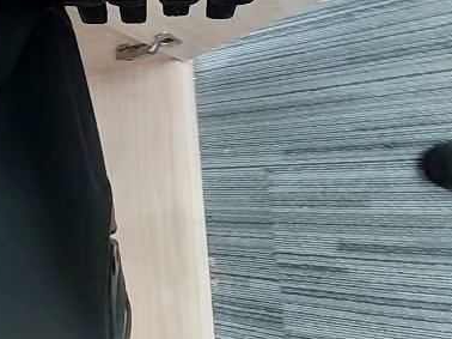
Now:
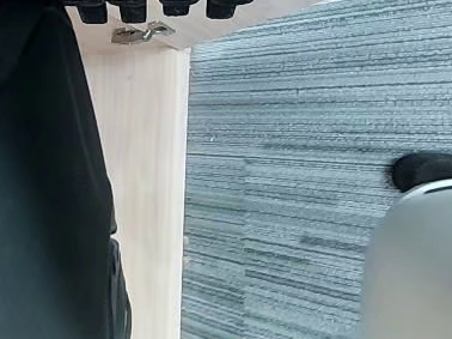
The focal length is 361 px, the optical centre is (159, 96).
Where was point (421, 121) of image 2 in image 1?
[446, 110]
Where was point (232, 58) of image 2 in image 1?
[238, 64]
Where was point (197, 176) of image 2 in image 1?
[216, 191]
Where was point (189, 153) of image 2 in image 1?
[204, 168]
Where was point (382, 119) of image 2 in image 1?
[404, 112]
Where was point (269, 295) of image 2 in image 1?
[310, 311]
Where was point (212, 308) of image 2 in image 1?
[249, 332]
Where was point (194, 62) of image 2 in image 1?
[198, 73]
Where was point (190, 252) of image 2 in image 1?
[218, 273]
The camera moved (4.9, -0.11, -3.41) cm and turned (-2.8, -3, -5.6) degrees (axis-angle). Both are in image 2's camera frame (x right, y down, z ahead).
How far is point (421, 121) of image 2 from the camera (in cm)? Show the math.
In image 1: (446, 110)
Lens distortion: small
With the camera's turn undone = (446, 110) rotated by (2.8, 3, 5.6) degrees = (475, 123)
Shift in x = 475 - 421 = 54 px
Pixels from centre = 475 - 159 = 316 px
Depth = (focal length * move right - pixels from centre * move ahead) / shift = (361 * 4.9 - 316 * (-3.41)) / 54 = (1768.9 - (-1077.56)) / 54 = 2846.46 / 54 = 52.7 cm
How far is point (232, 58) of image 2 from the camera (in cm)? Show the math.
In image 1: (238, 64)
Lens distortion: small
With the camera's turn undone = (238, 64) rotated by (2.8, 3, 5.6) degrees = (262, 55)
Shift in x = 262 - 232 = 30 px
Pixels from centre = 262 - 159 = 103 px
Depth = (focal length * move right - pixels from centre * move ahead) / shift = (361 * 4.9 - 103 * (-3.41)) / 30 = (1768.9 - (-351.23)) / 30 = 2120.13 / 30 = 70.7 cm
